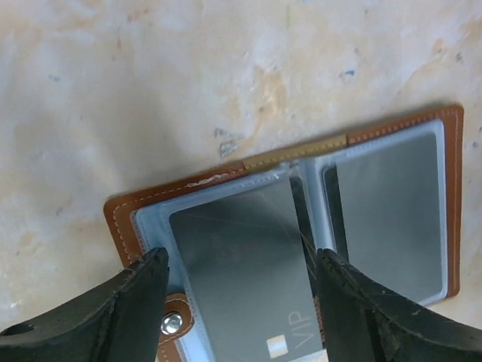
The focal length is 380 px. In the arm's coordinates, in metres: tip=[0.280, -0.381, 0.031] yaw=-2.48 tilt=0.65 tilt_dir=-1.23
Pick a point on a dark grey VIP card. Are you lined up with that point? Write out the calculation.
Dark grey VIP card: pixel (238, 237)
Going straight down, the gripper lands at: (233, 246)
Error right in the picture ≈ 0.002 m
Error up in the picture ≈ 0.004 m
Picture right, in the arm's axes = (cos(yaw), sin(yaw)) = (cos(-2.48), sin(-2.48)) = (-0.789, -0.614)
Picture up, in the arm's axes = (-sin(yaw), cos(yaw)) = (0.614, -0.789)
Move = error right * picture right + error up * picture up = 0.002 * (-0.789, -0.614) + 0.004 * (0.614, -0.789) = (0.001, -0.004) m
Goal = tip + move = (0.280, -0.381) + (0.001, -0.004) = (0.281, -0.385) m
Length of the move = sqrt(0.001^2 + (-0.004)^2) = 0.004 m
Lined up (within 0.02 m)? 0.004 < 0.02, so yes
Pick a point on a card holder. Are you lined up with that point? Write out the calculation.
Card holder: pixel (352, 193)
Going straight down, the gripper lands at: (233, 246)
Error right in the picture ≈ 0.053 m
Error up in the picture ≈ 0.021 m
Picture right, in the arm's axes = (cos(yaw), sin(yaw)) = (cos(-2.48), sin(-2.48)) = (-0.789, -0.614)
Picture up, in the arm's axes = (-sin(yaw), cos(yaw)) = (0.614, -0.789)
Move = error right * picture right + error up * picture up = 0.053 * (-0.789, -0.614) + 0.021 * (0.614, -0.789) = (-0.029, -0.049) m
Goal = tip + move = (0.280, -0.381) + (-0.029, -0.049) = (0.251, -0.430) m
Length of the move = sqrt((-0.029)^2 + (-0.049)^2) = 0.057 m
Lined up (within 0.02 m)? 0.057 >= 0.02, so no
